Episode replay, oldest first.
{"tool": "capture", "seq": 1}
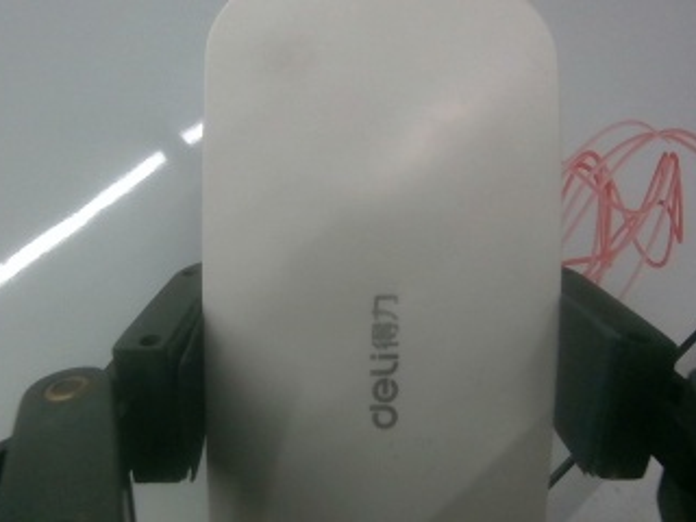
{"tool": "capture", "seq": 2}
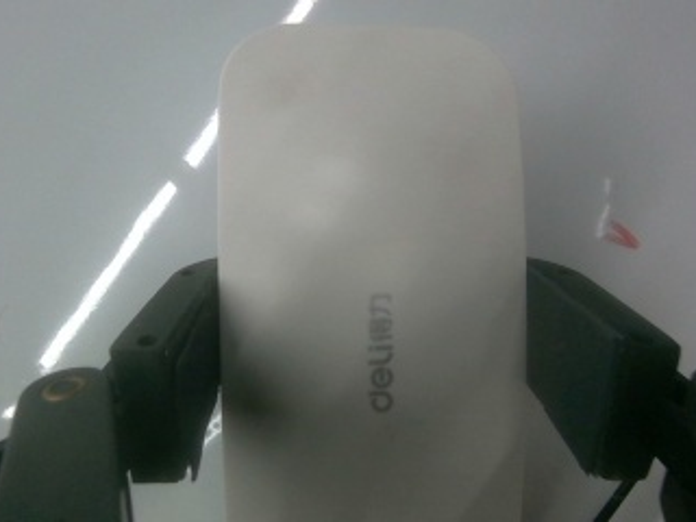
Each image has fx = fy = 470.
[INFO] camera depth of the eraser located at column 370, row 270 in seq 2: 8.4 cm.
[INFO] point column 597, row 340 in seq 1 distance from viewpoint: 7.2 cm.
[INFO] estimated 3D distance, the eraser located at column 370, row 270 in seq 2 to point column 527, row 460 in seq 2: 8.1 cm.
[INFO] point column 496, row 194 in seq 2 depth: 8.6 cm.
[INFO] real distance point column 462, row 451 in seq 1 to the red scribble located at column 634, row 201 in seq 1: 13.3 cm.
